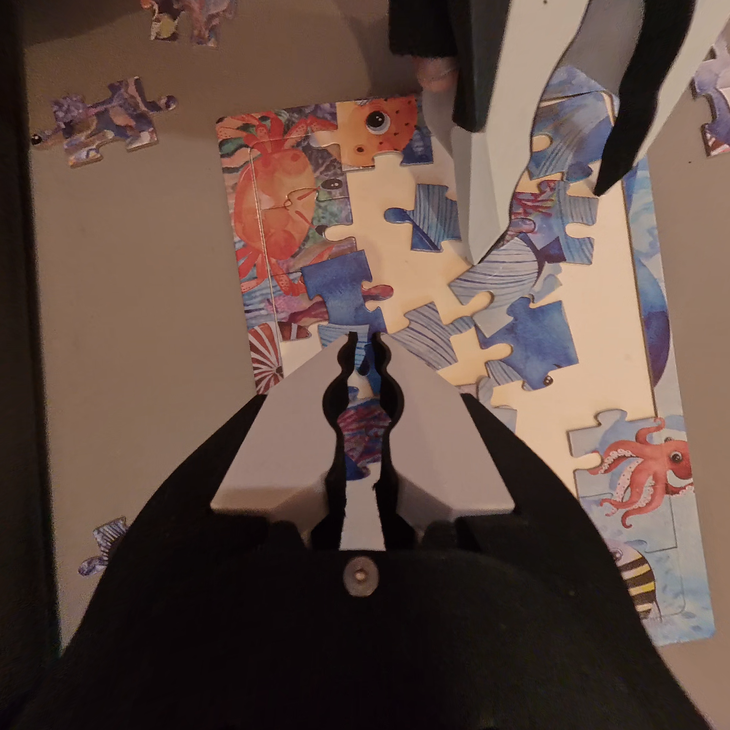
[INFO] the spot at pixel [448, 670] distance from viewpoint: 40mm.
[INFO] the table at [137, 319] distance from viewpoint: 159mm.
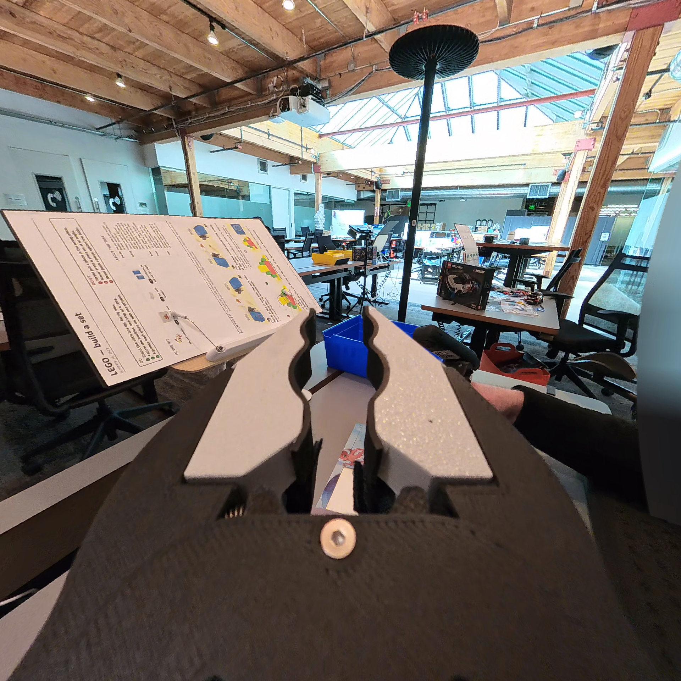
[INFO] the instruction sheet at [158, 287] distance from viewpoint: 455mm.
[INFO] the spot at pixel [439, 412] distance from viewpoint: 78mm.
